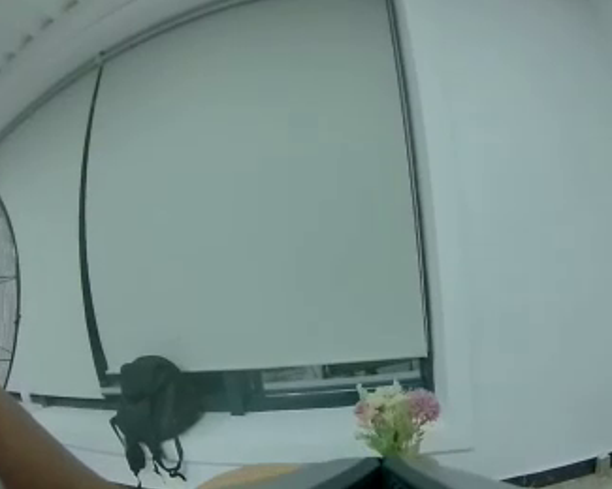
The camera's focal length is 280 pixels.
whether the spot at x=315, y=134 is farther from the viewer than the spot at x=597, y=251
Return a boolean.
true
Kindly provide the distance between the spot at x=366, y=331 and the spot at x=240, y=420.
70cm
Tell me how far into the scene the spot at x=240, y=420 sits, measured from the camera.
113cm
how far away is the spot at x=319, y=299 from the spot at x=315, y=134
68cm
